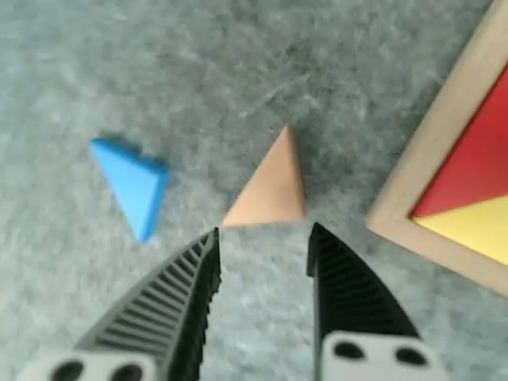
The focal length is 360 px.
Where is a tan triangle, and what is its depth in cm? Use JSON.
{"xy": [270, 190], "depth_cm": 14.8}
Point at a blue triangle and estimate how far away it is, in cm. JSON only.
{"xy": [133, 185], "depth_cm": 16.6}
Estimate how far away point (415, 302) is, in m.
0.152
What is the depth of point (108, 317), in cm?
8.8
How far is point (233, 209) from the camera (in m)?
0.157
